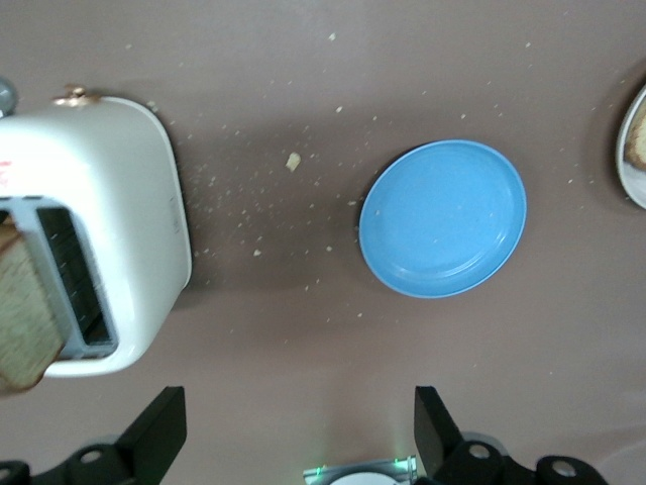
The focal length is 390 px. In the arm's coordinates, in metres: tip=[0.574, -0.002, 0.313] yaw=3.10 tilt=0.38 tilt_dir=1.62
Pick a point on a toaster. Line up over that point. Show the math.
Toaster: pixel (91, 192)
Where the gripper would land: (305, 176)
Gap right in the image ≈ -0.153 m
Gap up in the image ≈ 0.041 m (as if seen from straight overhead; perspective puts the point's pixel below the landing spot)
Image right, in the arm's axes = (cos(yaw), sin(yaw)) = (cos(3.10), sin(3.10)) = (-0.999, 0.042)
Image up, in the arm's axes = (-sin(yaw), cos(yaw)) = (-0.042, -0.999)
Move = gap right × image right + gap up × image up = -0.153 × (-0.999, 0.042) + 0.041 × (-0.042, -0.999) = (0.151, -0.047) m
Target = tip + move = (0.574, -0.002) + (0.151, -0.047) = (0.725, -0.049) m
Length of the move = √(0.151² + (-0.047)²) = 0.158 m
Lined up before moving (within 0.02 m)? 0.158 ≥ 0.02, so no
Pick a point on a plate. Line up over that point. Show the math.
Plate: pixel (445, 212)
Where the gripper would land: (305, 176)
Gap right in the image ≈ 0.165 m
Gap up in the image ≈ -0.049 m
Image right, in the arm's axes = (cos(yaw), sin(yaw)) = (cos(3.10), sin(3.10)) = (-0.999, 0.042)
Image up, in the arm's axes = (-sin(yaw), cos(yaw)) = (-0.042, -0.999)
Move = gap right × image right + gap up × image up = 0.165 × (-0.999, 0.042) + (-0.049) × (-0.042, -0.999) = (-0.163, 0.056) m
Target = tip + move = (0.574, -0.002) + (-0.163, 0.056) = (0.411, 0.054) m
Length of the move = √((-0.163)² + 0.056²) = 0.172 m
Lined up before moving (within 0.02 m)? 0.172 ≥ 0.02, so no
